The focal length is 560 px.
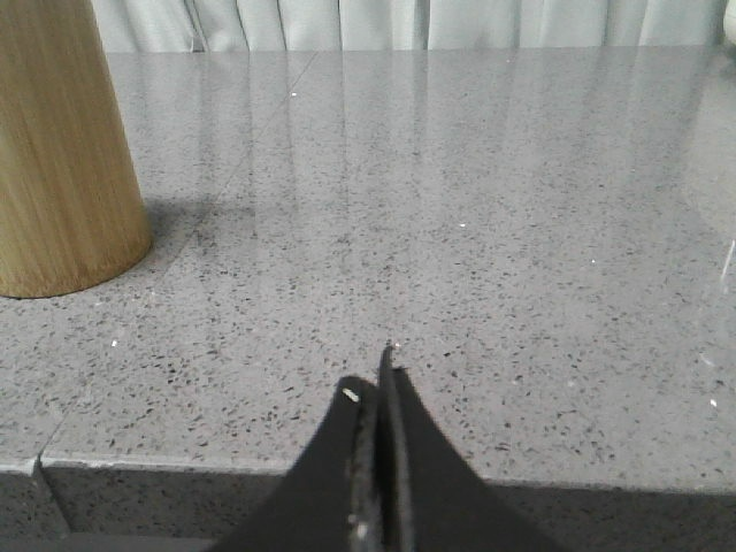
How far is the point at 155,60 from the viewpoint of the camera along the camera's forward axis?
699mm

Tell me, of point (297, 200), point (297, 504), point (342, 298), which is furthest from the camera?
point (297, 200)

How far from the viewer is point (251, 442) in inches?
7.39

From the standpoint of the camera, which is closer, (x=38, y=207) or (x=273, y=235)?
(x=38, y=207)

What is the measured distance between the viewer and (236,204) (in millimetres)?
345

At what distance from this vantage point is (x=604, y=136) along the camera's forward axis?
0.43m

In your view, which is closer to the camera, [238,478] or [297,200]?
[238,478]

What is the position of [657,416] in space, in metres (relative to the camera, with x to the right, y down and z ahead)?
(0.098, 0.052, 0.192)

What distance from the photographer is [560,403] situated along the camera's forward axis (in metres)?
0.20

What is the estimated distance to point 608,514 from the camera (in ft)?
0.57

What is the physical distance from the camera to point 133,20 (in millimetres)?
727

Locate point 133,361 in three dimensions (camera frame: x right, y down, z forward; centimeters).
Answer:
(-9.0, 3.9, 22.4)

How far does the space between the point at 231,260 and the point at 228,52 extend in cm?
53.3

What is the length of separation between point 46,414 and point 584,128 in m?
0.41

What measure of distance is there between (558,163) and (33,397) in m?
0.33

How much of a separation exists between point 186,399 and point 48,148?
0.389 feet

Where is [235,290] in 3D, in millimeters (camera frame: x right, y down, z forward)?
(-60, 13, 265)

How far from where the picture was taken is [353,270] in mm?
276

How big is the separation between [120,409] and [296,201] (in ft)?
0.58

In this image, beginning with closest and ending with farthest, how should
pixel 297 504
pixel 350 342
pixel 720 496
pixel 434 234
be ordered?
pixel 297 504 < pixel 720 496 < pixel 350 342 < pixel 434 234

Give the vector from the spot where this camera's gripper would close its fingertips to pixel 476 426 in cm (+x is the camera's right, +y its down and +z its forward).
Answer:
(3.5, 2.3, 7.4)

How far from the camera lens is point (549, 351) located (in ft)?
0.73

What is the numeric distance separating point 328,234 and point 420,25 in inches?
19.30

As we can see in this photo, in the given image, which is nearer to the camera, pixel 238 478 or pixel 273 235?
pixel 238 478

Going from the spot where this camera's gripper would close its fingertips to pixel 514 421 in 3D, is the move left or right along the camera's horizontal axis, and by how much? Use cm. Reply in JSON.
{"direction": "right", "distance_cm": 4.8}

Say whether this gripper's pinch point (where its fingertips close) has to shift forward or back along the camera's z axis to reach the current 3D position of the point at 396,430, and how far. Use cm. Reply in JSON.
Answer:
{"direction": "back", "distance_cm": 2.7}

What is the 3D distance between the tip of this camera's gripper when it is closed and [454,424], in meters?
0.08
